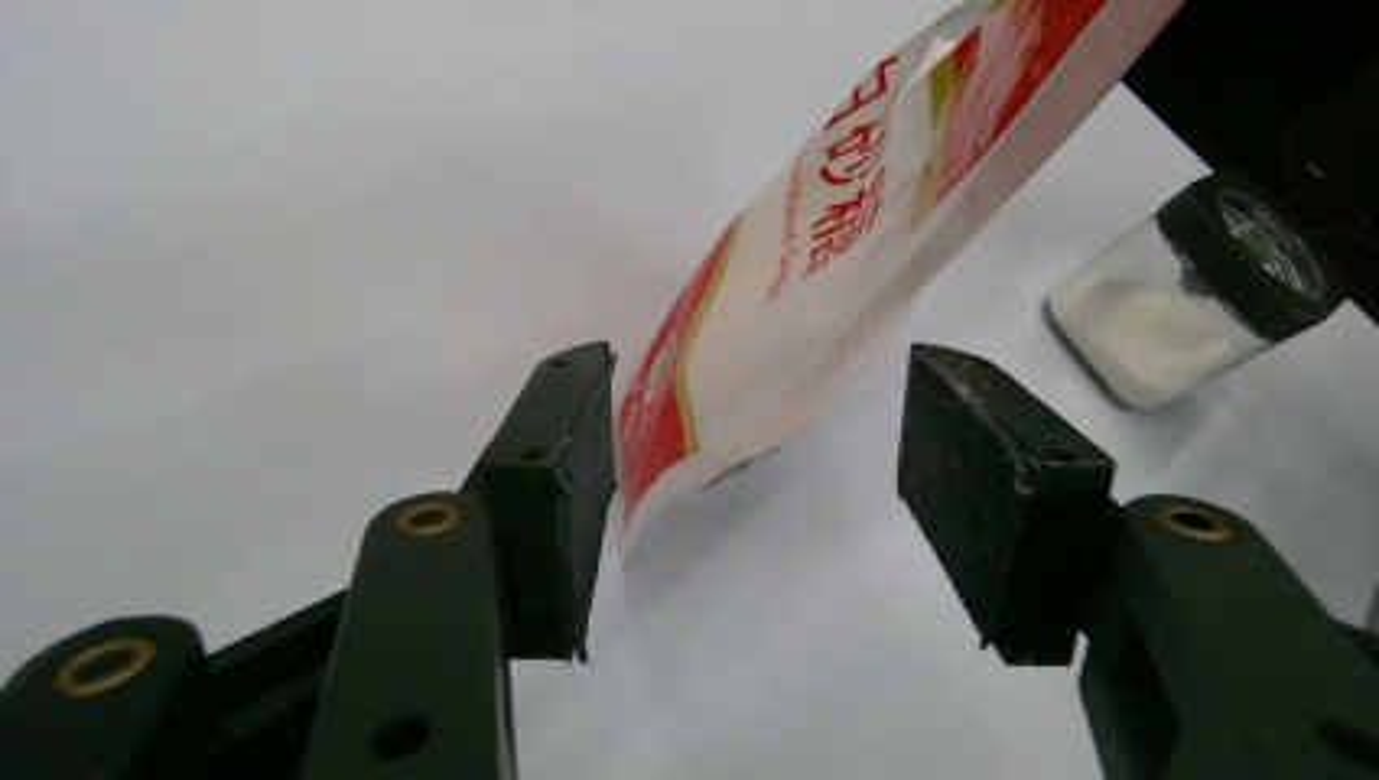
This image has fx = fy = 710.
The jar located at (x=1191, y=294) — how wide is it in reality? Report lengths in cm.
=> 7 cm
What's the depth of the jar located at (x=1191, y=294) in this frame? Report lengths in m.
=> 0.29 m
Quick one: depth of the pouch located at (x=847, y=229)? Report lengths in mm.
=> 144 mm
